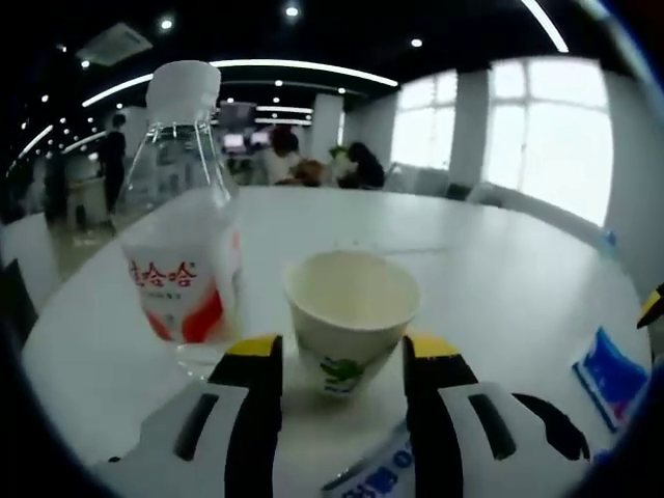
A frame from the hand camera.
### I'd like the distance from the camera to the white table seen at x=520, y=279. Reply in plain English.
Seen from the camera, the white table seen at x=520, y=279 lies at a depth of 29.0 cm.

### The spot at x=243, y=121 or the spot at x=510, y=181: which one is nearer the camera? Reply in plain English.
For the spot at x=243, y=121 versus the spot at x=510, y=181, closer to the camera is the spot at x=510, y=181.

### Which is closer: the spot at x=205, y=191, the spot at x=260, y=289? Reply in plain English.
Comparing the spot at x=205, y=191 with the spot at x=260, y=289, the nearer to the camera is the spot at x=205, y=191.

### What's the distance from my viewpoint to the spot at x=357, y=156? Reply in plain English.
From the lens, the spot at x=357, y=156 is about 241.6 cm away.

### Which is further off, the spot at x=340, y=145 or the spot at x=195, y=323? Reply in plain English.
In terms of distance to the camera, between the spot at x=340, y=145 and the spot at x=195, y=323 the larger belongs to the spot at x=340, y=145.

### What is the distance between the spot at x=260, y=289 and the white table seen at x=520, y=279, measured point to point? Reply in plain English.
distance from the spot at x=260, y=289 to the white table seen at x=520, y=279 is roughly 40.8 cm

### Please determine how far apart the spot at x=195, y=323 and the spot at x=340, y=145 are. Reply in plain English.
The estimated distance from the spot at x=340, y=145 to the spot at x=195, y=323 is 352.3 cm.

